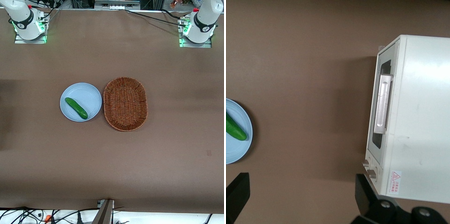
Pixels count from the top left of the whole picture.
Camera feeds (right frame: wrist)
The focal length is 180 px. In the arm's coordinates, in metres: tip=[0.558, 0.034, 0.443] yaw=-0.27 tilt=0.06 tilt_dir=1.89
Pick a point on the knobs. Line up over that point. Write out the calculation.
Knobs: at (371, 175)
Going straight down, the gripper lands at: (319, 118)
Offset right in the image ≈ 0.131 m
Offset up in the image ≈ -0.130 m
Image right, in the arm's axes = (cos(yaw), sin(yaw)) = (cos(-0.27), sin(-0.27)) = (0.964, -0.267)
Image up, in the arm's axes = (-sin(yaw), cos(yaw)) = (0.267, 0.964)
Move = offset right × image right + offset up × image up = 0.131 × (0.964, -0.267) + (-0.130) × (0.267, 0.964) = (0.092, -0.160) m
Goal = tip + move = (0.558, 0.034) + (0.092, -0.160) = (0.650, -0.126) m
Length of the move = √(0.092² + (-0.160)²) = 0.185 m
Lined up already (within 0.02 m)? 0.185 ≥ 0.02, so no
